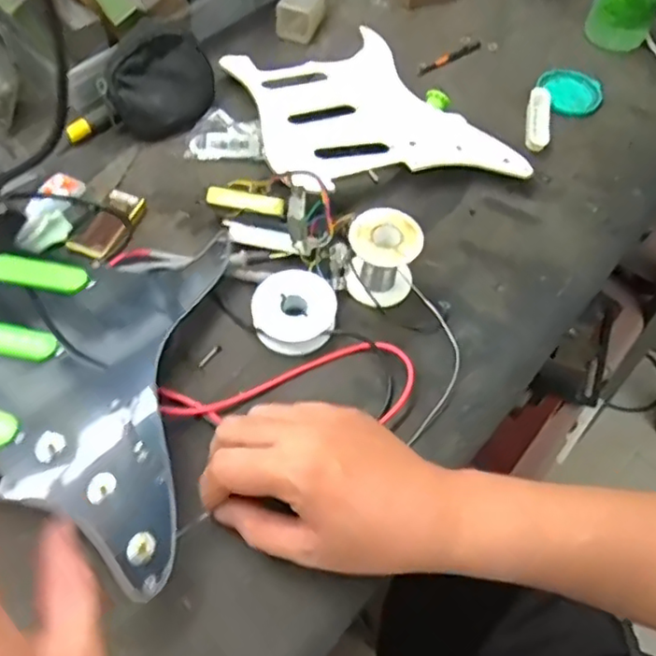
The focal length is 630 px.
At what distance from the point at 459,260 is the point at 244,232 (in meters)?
0.179

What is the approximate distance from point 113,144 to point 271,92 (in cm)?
15.4

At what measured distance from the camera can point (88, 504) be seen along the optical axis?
366 mm

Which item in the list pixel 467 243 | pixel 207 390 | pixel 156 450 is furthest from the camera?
pixel 467 243

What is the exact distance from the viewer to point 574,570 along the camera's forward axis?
367 mm

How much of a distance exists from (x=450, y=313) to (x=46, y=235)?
324 mm

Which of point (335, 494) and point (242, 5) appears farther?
point (242, 5)

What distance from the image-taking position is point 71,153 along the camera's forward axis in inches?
22.65

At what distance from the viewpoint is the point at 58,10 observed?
0.561 metres

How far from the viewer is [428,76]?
64.3 cm

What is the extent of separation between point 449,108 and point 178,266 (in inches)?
12.44

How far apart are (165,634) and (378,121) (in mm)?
447

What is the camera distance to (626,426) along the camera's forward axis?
1.279m

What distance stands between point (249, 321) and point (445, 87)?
0.344 metres

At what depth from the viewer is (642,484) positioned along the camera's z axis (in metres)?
1.252

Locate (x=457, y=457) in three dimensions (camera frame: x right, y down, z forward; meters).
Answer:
(0.091, 0.091, 0.444)

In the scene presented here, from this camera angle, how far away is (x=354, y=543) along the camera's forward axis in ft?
1.159

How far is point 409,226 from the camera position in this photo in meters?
0.473

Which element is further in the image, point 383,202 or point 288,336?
point 383,202

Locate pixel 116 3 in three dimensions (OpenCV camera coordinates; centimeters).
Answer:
(-18.7, -28.6, 55.7)

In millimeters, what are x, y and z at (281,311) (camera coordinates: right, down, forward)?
(-35, -12, 472)

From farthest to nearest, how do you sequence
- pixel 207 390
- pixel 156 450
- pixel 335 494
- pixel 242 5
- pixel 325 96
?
pixel 242 5
pixel 325 96
pixel 207 390
pixel 156 450
pixel 335 494

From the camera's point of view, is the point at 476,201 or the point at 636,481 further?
the point at 636,481
